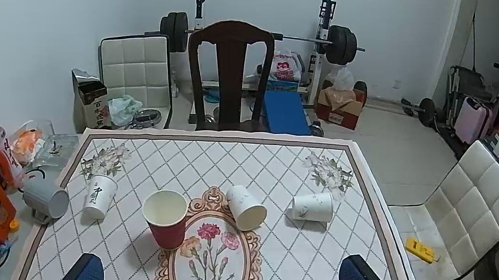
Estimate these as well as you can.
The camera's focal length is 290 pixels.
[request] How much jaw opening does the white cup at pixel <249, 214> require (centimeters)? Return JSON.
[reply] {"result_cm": 6.2}
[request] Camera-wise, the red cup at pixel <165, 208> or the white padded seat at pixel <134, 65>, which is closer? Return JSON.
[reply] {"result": "red cup"}
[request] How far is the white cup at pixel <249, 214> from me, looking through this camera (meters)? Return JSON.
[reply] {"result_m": 0.606}
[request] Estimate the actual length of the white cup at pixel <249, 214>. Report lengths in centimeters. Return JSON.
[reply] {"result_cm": 10.3}
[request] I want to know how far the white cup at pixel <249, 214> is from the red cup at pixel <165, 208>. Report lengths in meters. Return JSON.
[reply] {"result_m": 0.181}
